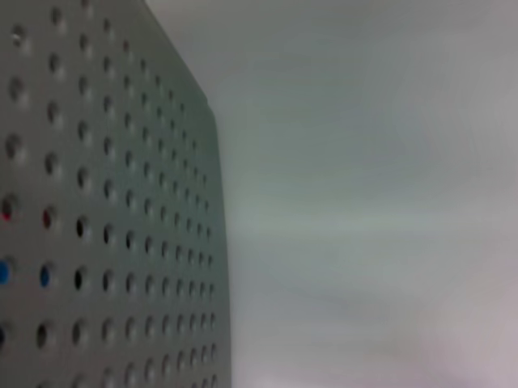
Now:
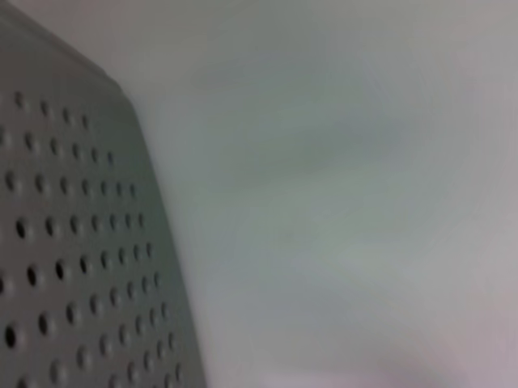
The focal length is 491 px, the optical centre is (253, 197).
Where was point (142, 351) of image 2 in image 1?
[191, 347]
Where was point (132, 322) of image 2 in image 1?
[187, 317]
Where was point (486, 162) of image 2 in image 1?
out of view
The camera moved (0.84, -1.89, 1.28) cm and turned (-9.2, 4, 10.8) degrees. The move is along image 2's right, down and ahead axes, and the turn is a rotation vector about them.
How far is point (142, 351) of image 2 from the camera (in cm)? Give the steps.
Same point in image 1: (191, 347)
Lens distortion: small
Without the rotation = (191, 347) rotated by (9.2, -4, -10.8) degrees = (180, 277)
Disparity in y = 277 - 351 = -74 px
Pixels from centre = 277 - 197 = 80 px
Depth = (focal length * move down - pixels from centre * move ahead) / disparity = (491 * (-1.89) - 80 * 1.28) / (-74) = (-927.99 - 102.4) / (-74) = -1030.39 / (-74) = 13.9 cm
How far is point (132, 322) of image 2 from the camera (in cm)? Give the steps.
Same point in image 1: (187, 317)
Lens distortion: small
Without the rotation = (187, 317) rotated by (9.2, -4, -10.8) degrees = (170, 250)
Disparity in y = 250 - 322 = -72 px
Pixels from centre = 250 - 197 = 53 px
Depth = (focal length * move down - pixels from centre * move ahead) / disparity = (491 * (-1.89) - 53 * 1.28) / (-72) = (-927.99 - 67.84) / (-72) = -995.83 / (-72) = 13.8 cm
